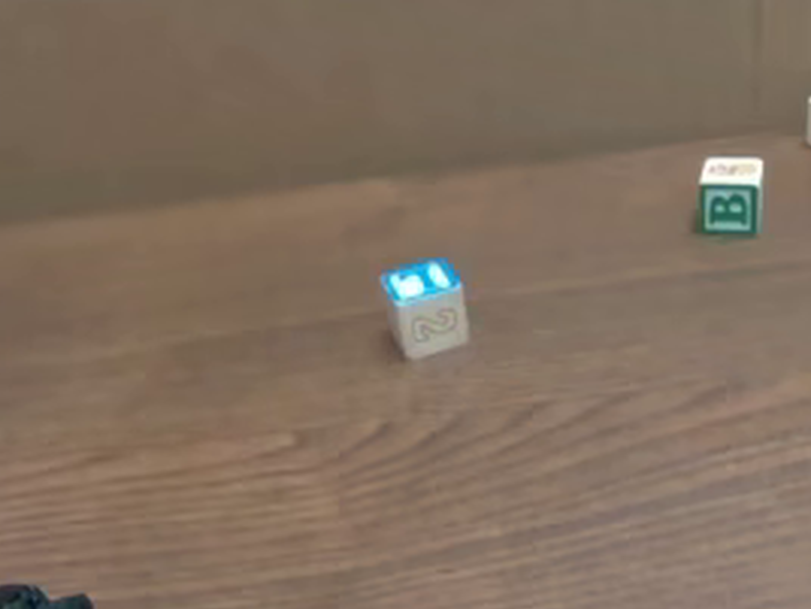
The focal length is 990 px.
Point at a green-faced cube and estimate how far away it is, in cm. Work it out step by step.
Pixel: (730, 174)
Endpoints: (730, 159), (730, 234)
Apparent size = 234 - 159 = 75 px
Physical size ≈ 3.9 cm
Distance from the camera = focal length · physical size / apparent size = 990 · 3.9 / 75 = 51.5 cm
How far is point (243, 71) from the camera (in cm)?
61.4
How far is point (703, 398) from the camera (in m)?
0.40
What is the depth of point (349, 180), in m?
0.65
